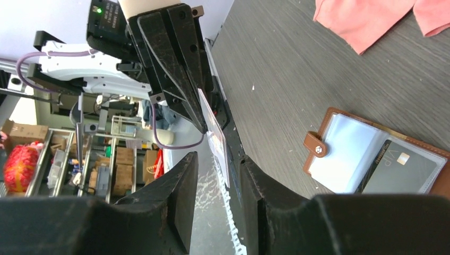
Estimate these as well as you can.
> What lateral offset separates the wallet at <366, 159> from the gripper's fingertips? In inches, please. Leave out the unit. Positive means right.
6.8
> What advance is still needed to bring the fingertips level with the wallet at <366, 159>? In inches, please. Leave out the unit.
2.4
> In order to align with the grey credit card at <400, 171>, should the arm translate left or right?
right
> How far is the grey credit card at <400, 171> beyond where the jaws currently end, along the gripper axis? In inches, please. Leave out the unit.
1.3
